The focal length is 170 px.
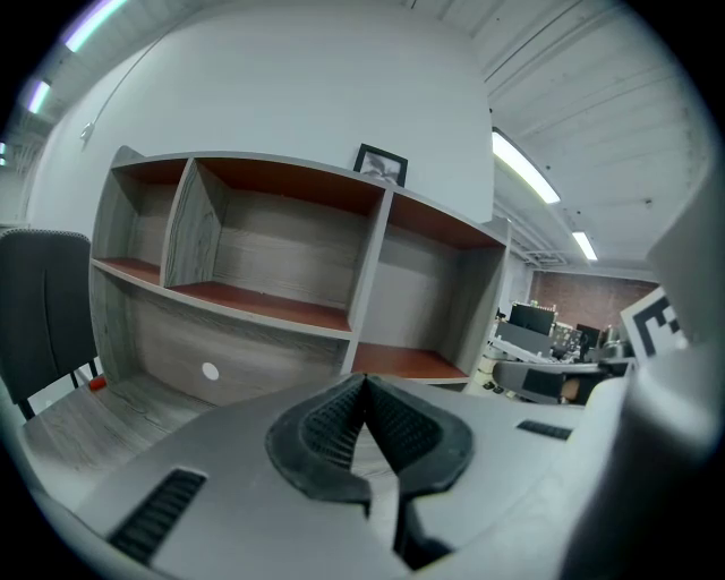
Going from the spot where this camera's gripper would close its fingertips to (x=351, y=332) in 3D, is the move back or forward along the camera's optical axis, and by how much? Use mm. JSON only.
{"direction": "forward", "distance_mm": 118}

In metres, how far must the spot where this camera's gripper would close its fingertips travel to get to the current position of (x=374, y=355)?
0.230

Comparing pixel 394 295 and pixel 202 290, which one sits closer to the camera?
pixel 202 290

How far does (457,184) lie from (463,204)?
5.7 cm

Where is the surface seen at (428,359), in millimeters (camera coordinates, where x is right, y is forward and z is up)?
(149, 350, -154)

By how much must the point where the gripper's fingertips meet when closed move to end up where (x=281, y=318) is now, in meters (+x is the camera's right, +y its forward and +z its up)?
(-0.115, 0.105, 0.015)

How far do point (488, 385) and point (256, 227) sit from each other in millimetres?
3145

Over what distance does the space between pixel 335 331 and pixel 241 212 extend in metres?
0.311

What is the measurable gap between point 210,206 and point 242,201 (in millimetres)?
71

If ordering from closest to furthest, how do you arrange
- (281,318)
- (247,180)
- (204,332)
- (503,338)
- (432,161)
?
1. (281,318)
2. (247,180)
3. (204,332)
4. (432,161)
5. (503,338)

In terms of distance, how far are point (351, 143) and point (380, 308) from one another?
379mm

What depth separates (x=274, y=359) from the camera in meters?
0.344

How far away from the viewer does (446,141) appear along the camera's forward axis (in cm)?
35.3

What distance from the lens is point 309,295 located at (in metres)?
0.340

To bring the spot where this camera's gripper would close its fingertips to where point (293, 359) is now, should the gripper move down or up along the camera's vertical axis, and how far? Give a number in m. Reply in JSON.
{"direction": "down", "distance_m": 0.102}

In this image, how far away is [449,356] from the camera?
359mm

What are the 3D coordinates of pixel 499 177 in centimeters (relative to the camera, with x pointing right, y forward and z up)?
(199.0, 181.1, 164.4)

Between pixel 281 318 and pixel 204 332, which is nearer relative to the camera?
pixel 281 318

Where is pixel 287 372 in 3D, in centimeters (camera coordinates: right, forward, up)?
(-17.1, 35.3, -18.8)

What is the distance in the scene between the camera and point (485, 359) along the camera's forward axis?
2164mm

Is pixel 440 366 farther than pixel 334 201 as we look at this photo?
Yes

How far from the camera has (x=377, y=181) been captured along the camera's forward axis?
0.209 meters

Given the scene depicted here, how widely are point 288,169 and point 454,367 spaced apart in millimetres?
474

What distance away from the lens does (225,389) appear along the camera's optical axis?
0.329m

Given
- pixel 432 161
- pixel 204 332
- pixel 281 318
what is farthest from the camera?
pixel 432 161

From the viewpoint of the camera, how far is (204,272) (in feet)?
0.879

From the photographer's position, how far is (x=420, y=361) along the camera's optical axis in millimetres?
332
